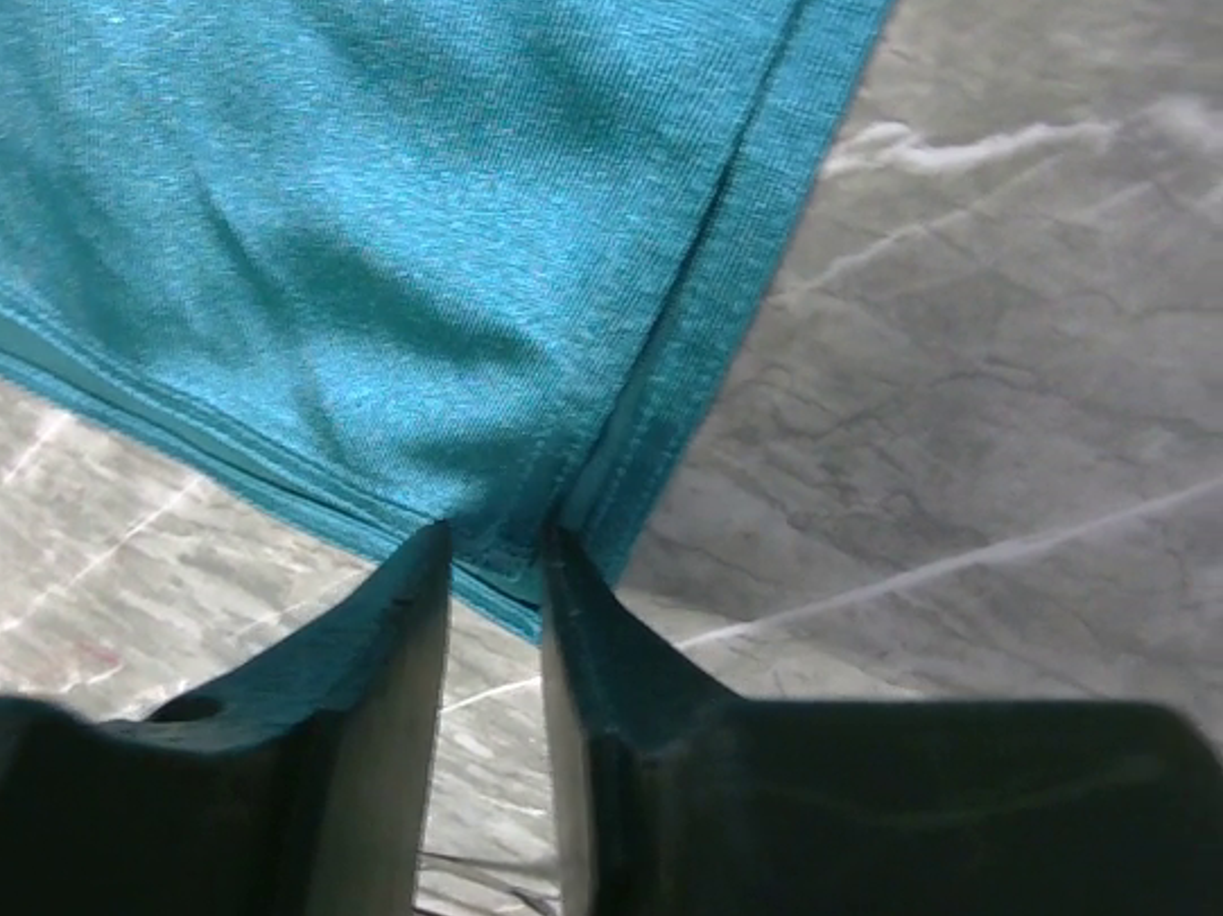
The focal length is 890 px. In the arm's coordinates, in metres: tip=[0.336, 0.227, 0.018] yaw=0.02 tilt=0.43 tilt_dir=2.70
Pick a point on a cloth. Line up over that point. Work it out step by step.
Cloth: pixel (387, 209)
Going straight down, the gripper lands at: (500, 538)
Gap right in the picture ≈ -0.015 m
Gap up in the picture ≈ 0.057 m
Picture right, in the arm's axes = (cos(yaw), sin(yaw)) = (cos(0.02), sin(0.02)) = (1.000, 0.020)
Picture up, in the arm's axes = (-sin(yaw), cos(yaw)) = (-0.020, 1.000)
Move = gap right · picture right + gap up · picture up = -0.015 · (1.000, 0.020) + 0.057 · (-0.020, 1.000) = (-0.016, 0.057) m
Goal = tip + move = (0.336, 0.227) + (-0.016, 0.057) = (0.320, 0.284) m
Distance to move = √((-0.016)² + 0.057²) = 0.059 m
Lined up before moving (within 0.02 m)? 0.059 ≥ 0.02, so no
